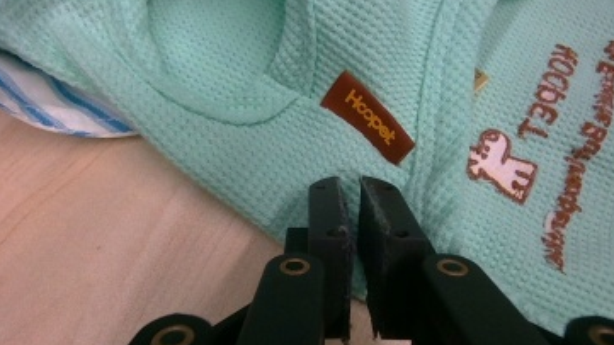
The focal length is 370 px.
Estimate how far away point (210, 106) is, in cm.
10.1
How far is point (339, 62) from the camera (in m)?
0.101
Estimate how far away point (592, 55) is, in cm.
12.5
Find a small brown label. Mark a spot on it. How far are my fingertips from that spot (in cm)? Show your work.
Where the fingertips would meet: at (349, 209), depth ~ 11.4 cm
Small brown label: at (351, 102), depth ~ 10.2 cm
Ahead = object depth - fingertip depth = 10.2 - 11.4 = -1.2 cm
Right of the fingertips ~ 0.0 cm
Down from the fingertips ~ -3.0 cm
Distance = sqrt(ahead**2 + right**2 + down**2) = sqrt((-1.2)**2 + 0.0**2 + (-3.0)**2) = 3.2 cm
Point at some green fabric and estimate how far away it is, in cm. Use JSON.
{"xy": [216, 58], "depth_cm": 11.0}
